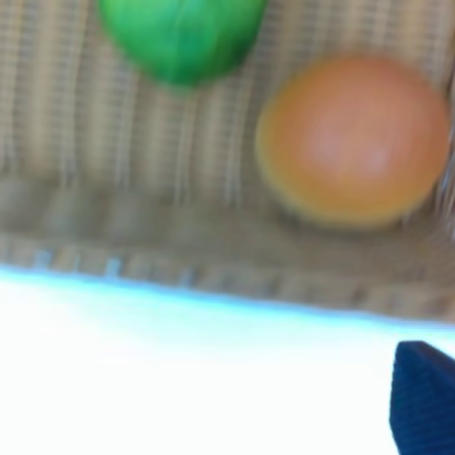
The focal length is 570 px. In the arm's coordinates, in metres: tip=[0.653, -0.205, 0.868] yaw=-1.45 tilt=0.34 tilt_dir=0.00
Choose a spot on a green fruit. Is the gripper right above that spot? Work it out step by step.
Green fruit: at (185, 42)
Spot straight below the gripper: (154, 284)
Offset right in the image ~ 0.009 m
Offset up in the image ~ 0.090 m
Image right, in the arm's axes = (cos(yaw), sin(yaw)) = (cos(-1.45), sin(-1.45)) = (0.121, -0.993)
Image up, in the arm's axes = (-sin(yaw), cos(yaw)) = (0.993, 0.121)
Move = offset right * image right + offset up * image up = 0.009 * (0.121, -0.993) + 0.090 * (0.993, 0.121) = (0.090, 0.002) m
New position = tip + move = (0.653, -0.205) + (0.090, 0.002) = (0.743, -0.203) m
Distance to move = sqrt(0.090**2 + 0.002**2) = 0.090 m
Lined up (within 0.02 m)? 0.090 >= 0.02, so no
